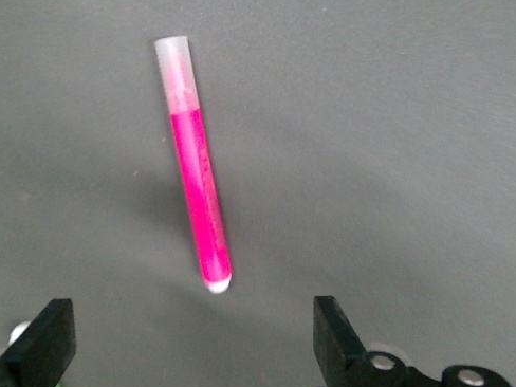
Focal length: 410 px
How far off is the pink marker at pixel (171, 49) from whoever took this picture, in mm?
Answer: Maybe 196 mm.
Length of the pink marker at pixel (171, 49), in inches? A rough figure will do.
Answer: Maybe 5 in.
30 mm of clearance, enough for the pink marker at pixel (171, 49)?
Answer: yes
